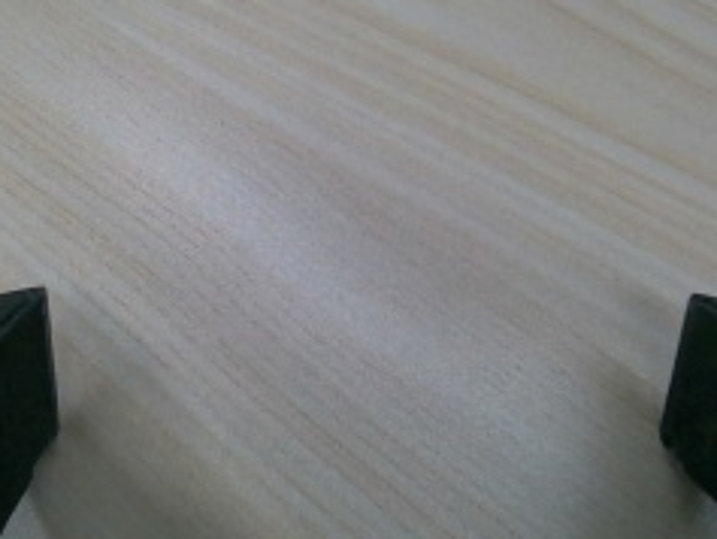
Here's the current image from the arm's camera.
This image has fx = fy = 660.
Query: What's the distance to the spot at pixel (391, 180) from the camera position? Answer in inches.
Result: 4.7 inches
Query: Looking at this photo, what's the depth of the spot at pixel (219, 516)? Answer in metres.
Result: 0.092 metres
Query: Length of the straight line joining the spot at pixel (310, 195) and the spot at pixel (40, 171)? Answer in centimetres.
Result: 5.0 centimetres
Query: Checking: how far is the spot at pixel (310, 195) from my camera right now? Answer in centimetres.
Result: 11.7 centimetres
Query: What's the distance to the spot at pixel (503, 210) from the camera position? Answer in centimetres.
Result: 11.9 centimetres
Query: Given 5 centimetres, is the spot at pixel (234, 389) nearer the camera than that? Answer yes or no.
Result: no
